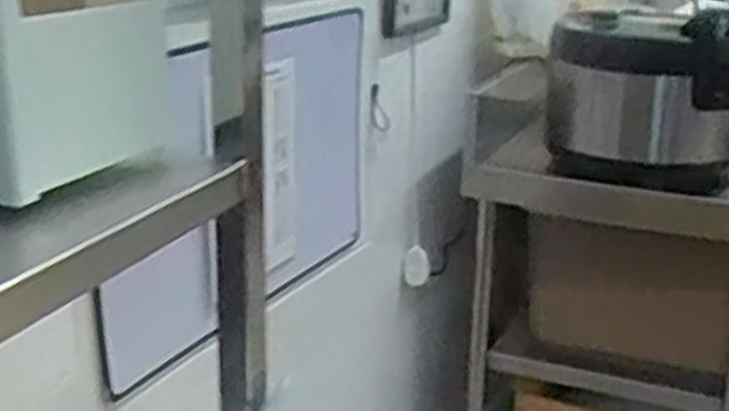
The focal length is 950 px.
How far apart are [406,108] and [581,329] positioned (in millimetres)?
582

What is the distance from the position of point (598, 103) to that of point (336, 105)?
1.608 feet

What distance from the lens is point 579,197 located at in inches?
62.82

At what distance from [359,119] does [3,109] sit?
101.0 centimetres

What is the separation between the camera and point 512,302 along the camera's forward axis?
6.220 feet

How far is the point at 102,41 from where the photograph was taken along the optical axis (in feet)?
1.718

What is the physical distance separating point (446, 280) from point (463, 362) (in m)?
0.182

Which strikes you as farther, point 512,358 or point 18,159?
point 512,358

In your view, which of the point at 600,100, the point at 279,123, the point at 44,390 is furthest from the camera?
the point at 600,100

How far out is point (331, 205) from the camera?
144.2cm

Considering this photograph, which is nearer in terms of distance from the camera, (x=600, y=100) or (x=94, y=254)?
(x=94, y=254)

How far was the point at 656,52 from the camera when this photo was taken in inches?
57.37

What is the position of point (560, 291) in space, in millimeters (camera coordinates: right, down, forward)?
(377, 166, 1827)

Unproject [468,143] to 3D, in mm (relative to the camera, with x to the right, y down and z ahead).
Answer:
(194, -116, 1780)

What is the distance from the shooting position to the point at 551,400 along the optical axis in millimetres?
1846

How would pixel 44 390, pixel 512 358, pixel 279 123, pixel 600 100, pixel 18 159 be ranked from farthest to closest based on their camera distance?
pixel 512 358 > pixel 600 100 > pixel 279 123 > pixel 44 390 > pixel 18 159

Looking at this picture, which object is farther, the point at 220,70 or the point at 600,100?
the point at 600,100

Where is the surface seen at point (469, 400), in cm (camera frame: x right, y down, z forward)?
(21.1, 39.1, 191.6)

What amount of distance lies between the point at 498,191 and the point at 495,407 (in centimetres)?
49.9

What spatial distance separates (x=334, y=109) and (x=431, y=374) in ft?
2.346

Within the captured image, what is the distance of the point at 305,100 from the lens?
4.199 ft

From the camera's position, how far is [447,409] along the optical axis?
1.906 meters

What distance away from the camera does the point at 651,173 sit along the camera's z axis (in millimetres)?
1514
